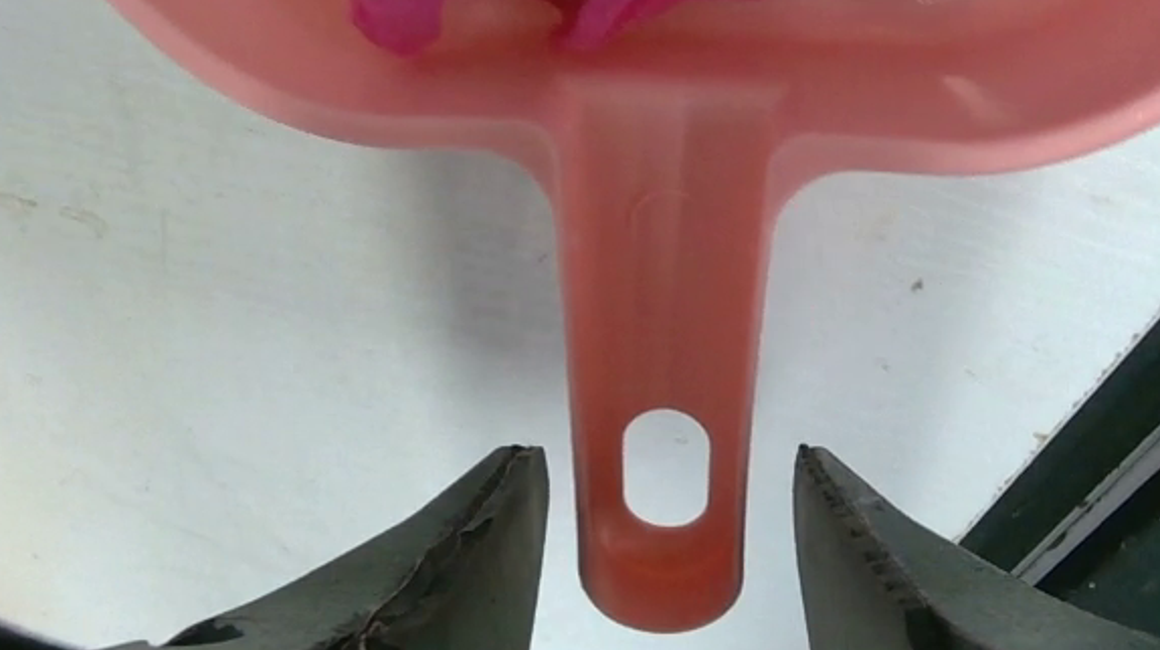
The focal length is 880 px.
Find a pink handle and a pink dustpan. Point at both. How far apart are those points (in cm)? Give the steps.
Pink handle: pixel (661, 196), depth ≈ 10.9 cm
Pink dustpan: pixel (983, 57), depth ≈ 11.3 cm
Difference in the image plane ≈ 4.5 cm
Depth difference = 11.3 - 10.9 = 0.4 cm
Straight-line distance = sqrt(difference in the image plane^2 + depth difference^2) = sqrt(4.5^2 + 0.4^2) = 4.5 cm
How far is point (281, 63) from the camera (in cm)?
10.3
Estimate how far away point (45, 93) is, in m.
0.143
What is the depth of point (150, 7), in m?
0.096
